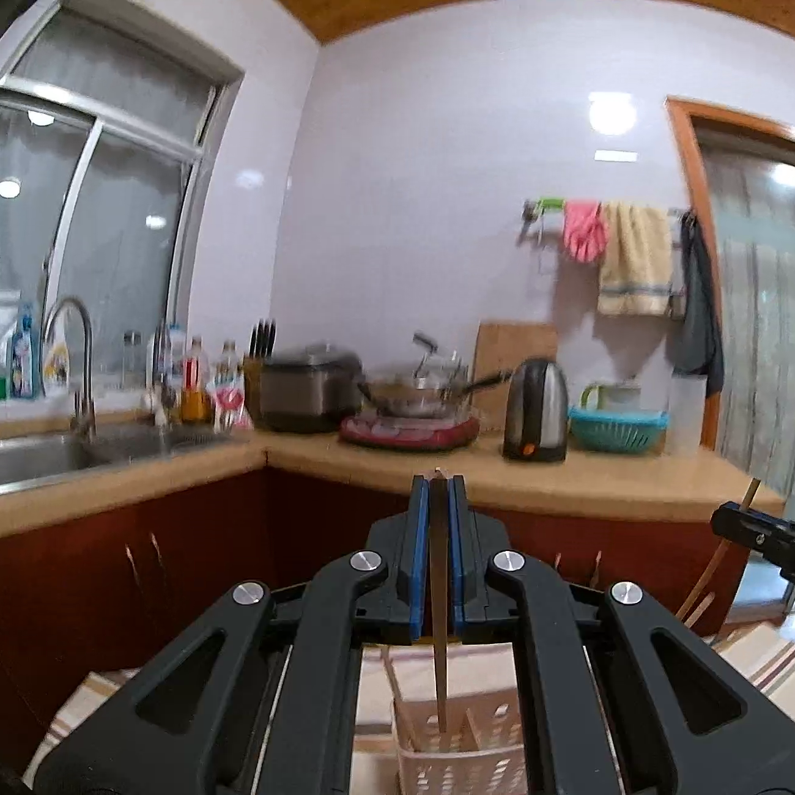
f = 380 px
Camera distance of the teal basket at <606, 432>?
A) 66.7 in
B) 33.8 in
B)
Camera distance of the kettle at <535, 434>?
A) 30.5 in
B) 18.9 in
A)
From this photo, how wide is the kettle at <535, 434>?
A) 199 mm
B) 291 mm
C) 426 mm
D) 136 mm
D)
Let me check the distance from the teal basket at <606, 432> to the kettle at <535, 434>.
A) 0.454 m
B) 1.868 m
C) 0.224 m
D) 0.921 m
C)
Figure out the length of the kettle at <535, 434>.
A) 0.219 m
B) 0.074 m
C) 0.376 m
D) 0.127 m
A)
